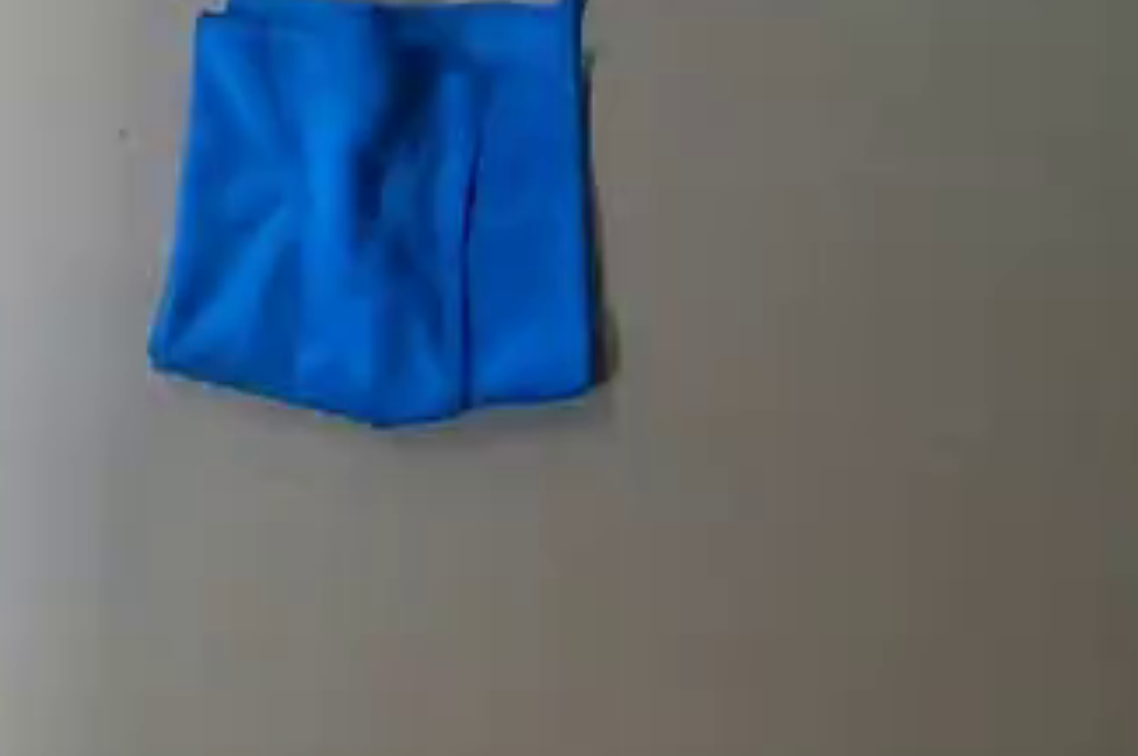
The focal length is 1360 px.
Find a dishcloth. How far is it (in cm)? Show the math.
Location: (379, 204)
Endpoints: (178, 154), (588, 151)
Size in the image = sqrt((588 - 178)**2 + (154 - 151)**2) = 410 px
Real size ~ 15.1 cm
Distance from the camera = focal length * real size / size in the image = 1360 * 15.1 / 410 = 50.1 cm
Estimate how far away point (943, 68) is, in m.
0.501
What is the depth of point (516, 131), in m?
0.499
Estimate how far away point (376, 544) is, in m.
0.537
